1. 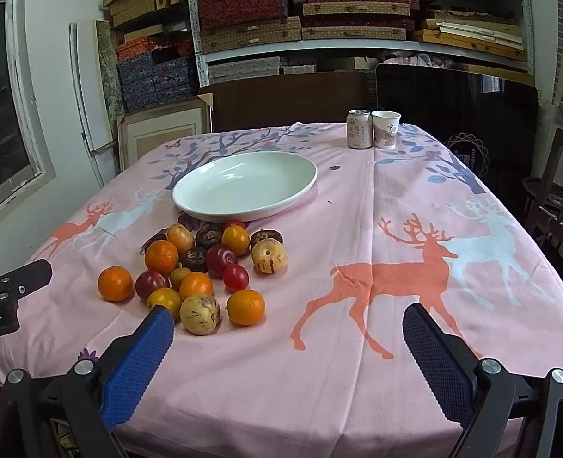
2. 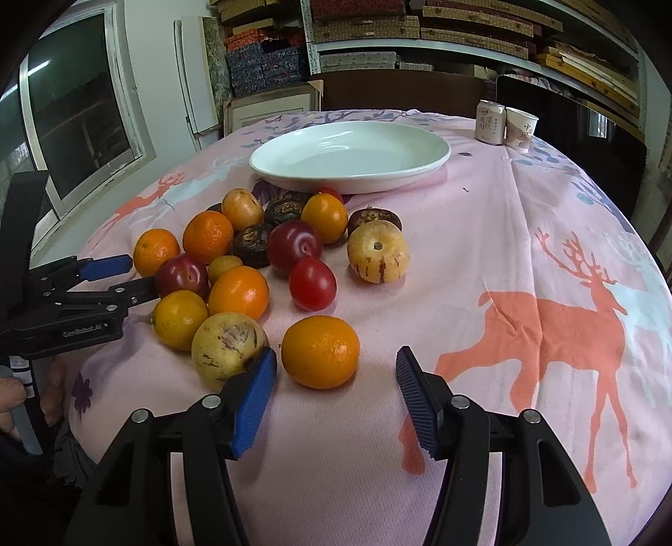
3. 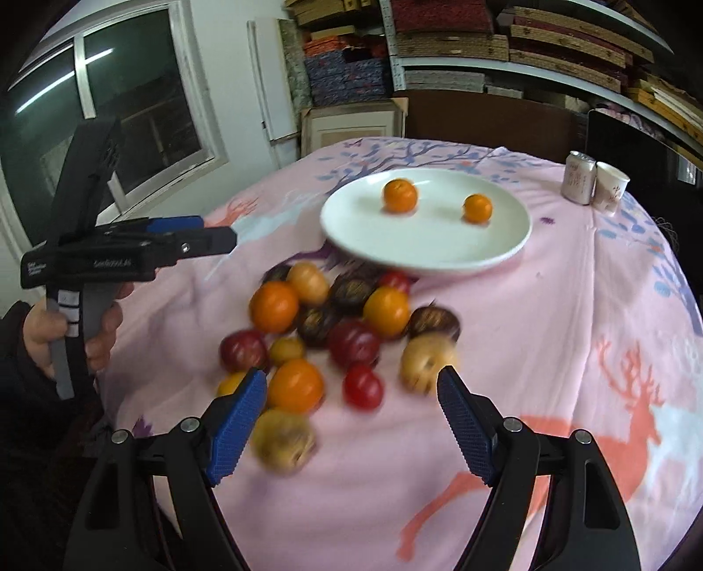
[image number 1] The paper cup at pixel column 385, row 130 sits 0.61 m from the camera.
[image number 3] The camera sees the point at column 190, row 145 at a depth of 1.06 m.
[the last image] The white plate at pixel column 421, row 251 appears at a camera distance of 0.28 m.
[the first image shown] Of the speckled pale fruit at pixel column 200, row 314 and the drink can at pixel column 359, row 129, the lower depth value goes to the speckled pale fruit.
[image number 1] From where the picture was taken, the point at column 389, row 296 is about 0.27 m away.
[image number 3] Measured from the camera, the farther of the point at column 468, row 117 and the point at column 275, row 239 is the point at column 468, row 117.
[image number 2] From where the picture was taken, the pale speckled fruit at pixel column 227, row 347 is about 0.10 m away.
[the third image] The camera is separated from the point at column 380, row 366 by 0.20 m.
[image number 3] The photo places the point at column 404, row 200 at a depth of 0.33 m.
